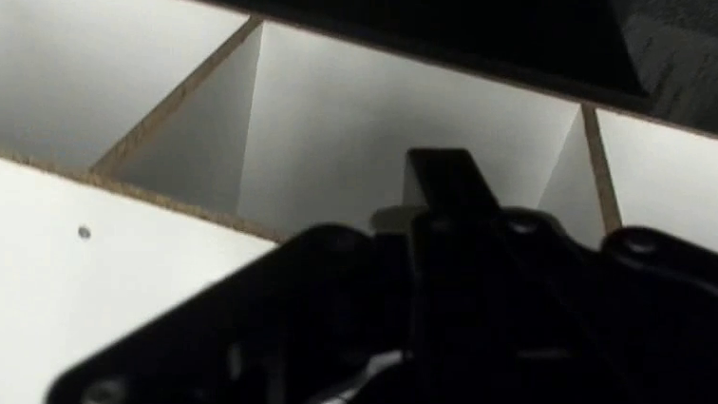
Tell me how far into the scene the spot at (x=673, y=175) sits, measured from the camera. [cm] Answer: 63.0
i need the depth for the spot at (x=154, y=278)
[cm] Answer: 39.8
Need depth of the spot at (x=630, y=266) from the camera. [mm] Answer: 122
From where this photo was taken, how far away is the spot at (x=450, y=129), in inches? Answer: 25.5
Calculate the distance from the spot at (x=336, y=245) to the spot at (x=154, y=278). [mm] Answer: 301
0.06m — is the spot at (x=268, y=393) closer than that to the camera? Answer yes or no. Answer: No.
